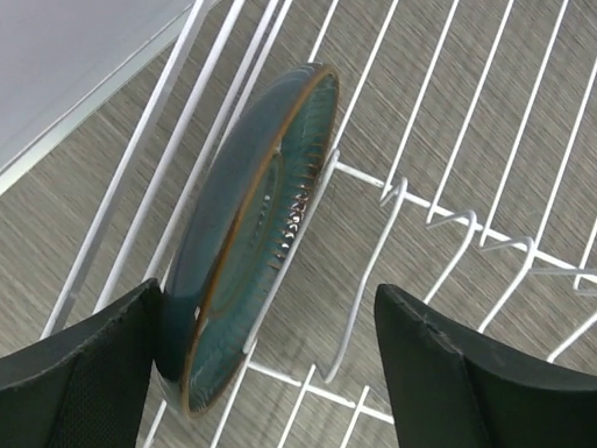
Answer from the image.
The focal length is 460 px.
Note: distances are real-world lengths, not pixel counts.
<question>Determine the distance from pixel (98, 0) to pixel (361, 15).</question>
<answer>5.5 inches</answer>
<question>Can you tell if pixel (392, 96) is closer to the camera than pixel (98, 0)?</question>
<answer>no</answer>
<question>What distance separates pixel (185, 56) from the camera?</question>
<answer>9.7 inches</answer>
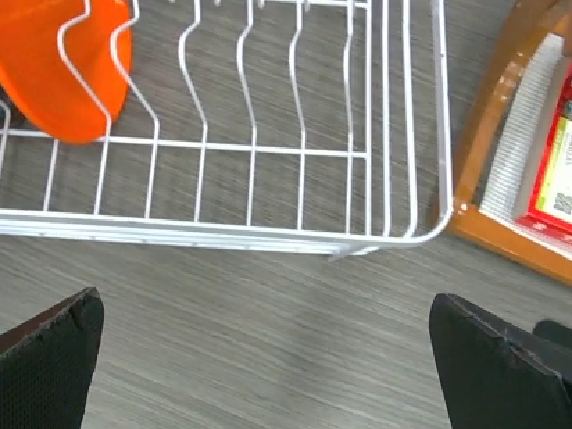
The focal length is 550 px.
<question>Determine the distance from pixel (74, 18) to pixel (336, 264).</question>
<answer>8.1 inches</answer>
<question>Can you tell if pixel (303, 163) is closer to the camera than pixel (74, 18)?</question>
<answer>no</answer>
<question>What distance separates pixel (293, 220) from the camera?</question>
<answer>13.7 inches</answer>
